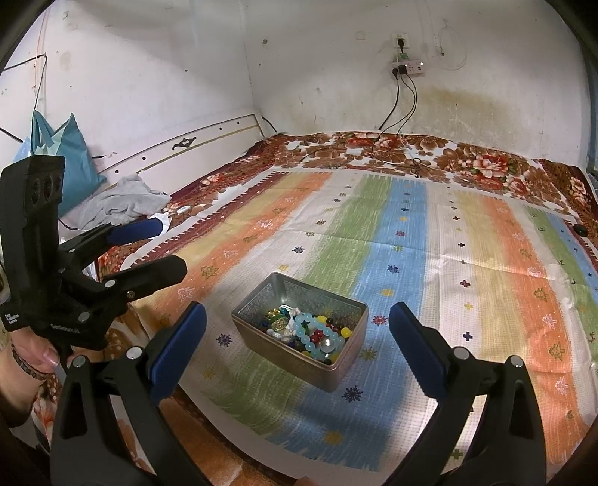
So how far away from us is the tin at 299,359 in this picture?
A: 0.207 m B: 0.736 m C: 0.390 m
A: 0.207 m

So how far away from us is the spot at pixel 263,355 in this picture?
A: 0.380 m B: 0.271 m
B: 0.271 m

So how far away from us is the spot at pixel 289,46 in this picture?
A: 1.001 m B: 1.802 m C: 0.555 m D: 0.308 m
A: 1.001 m

So how far away from us is the grey garment at 123,202 in this picture?
A: 0.348 m B: 0.650 m
B: 0.650 m

So how far away from us is the spot at pixel 200,104 in this picture?
A: 1.750 m B: 1.011 m
B: 1.011 m

So how far away from us is the spot at pixel 401,337 in this picture?
A: 0.209 m B: 0.141 m C: 0.311 m D: 0.095 m
D: 0.095 m

Now determine: the spot at pixel 217,170 or the spot at pixel 109,293, which is farther from the camera?
A: the spot at pixel 217,170 B: the spot at pixel 109,293
A: the spot at pixel 217,170

What's the range from the camera to the spot at pixel 416,178?
A: 0.352 m B: 0.725 m
B: 0.725 m

